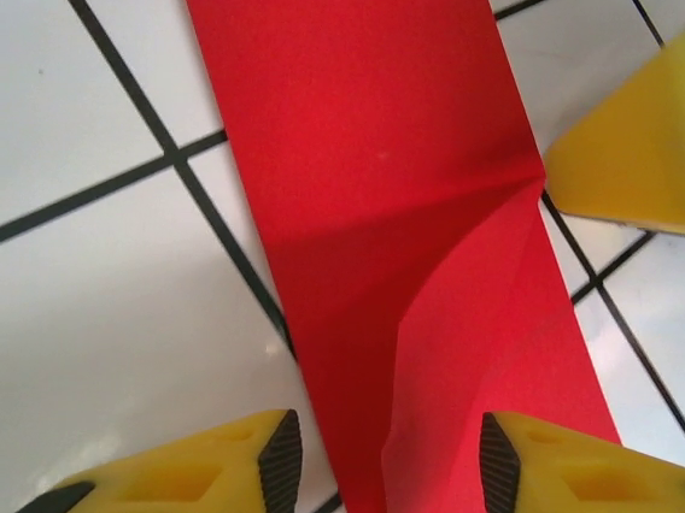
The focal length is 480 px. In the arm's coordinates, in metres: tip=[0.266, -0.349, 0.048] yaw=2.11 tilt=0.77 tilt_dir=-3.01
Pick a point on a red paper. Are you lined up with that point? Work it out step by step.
Red paper: pixel (374, 115)
Spot straight below the gripper: (338, 416)
Gap right in the picture ≈ 0.008 m
Gap up in the picture ≈ 0.090 m
Picture right, in the arm's axes = (cos(yaw), sin(yaw)) = (cos(2.11), sin(2.11)) = (-0.513, 0.858)
Picture up, in the arm's axes = (-sin(yaw), cos(yaw)) = (-0.858, -0.513)
Move = gap right × picture right + gap up × picture up = 0.008 × (-0.513, 0.858) + 0.090 × (-0.858, -0.513) = (-0.081, -0.039) m
Target = tip + move = (0.266, -0.349) + (-0.081, -0.039) = (0.185, -0.388) m
Length of the move = √((-0.081)² + (-0.039)²) = 0.090 m
Lined up (within 0.02 m)? 0.090 ≥ 0.02, so no
